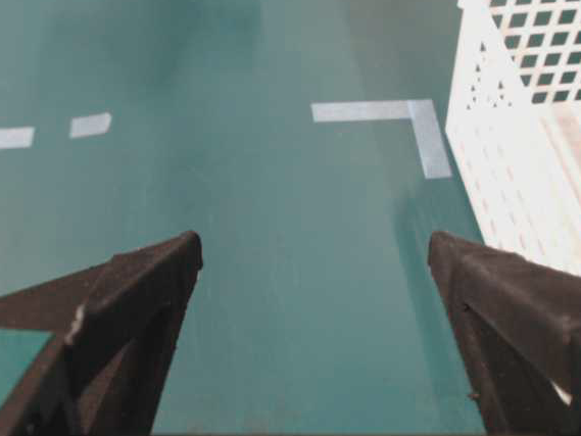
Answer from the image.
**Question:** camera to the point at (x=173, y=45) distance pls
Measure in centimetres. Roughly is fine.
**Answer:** 51 cm.

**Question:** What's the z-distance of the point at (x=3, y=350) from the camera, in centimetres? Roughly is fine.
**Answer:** 8 cm.

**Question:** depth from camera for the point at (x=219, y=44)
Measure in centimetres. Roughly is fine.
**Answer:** 51 cm.

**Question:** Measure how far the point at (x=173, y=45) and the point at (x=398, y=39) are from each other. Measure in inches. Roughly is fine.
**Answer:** 7 in.

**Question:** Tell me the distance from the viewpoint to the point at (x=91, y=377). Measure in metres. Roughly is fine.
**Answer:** 0.10 m.

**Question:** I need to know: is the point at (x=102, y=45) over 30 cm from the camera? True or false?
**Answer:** True.

